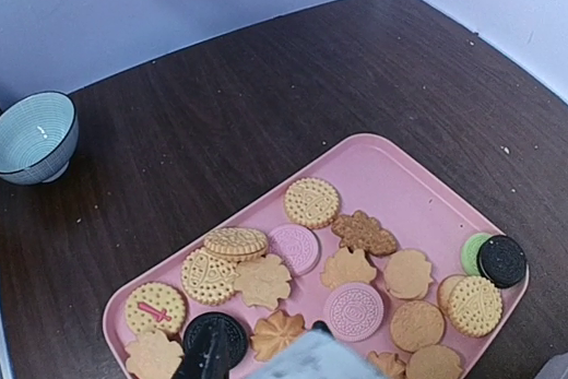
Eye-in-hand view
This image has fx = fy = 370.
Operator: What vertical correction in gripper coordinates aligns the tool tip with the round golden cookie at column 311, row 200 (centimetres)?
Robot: It's 8.6 centimetres down.
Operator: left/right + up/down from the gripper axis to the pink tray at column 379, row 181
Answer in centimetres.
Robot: It's 10.8 centimetres right and 8.2 centimetres down.
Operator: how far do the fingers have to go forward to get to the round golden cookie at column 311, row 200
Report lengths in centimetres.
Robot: Looks like 20.1 centimetres.
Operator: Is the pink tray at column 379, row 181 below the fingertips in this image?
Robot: No.
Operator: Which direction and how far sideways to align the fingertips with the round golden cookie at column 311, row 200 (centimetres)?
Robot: Should be 4.2 centimetres right.
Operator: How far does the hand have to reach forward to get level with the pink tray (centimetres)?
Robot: Roughly 22.4 centimetres.
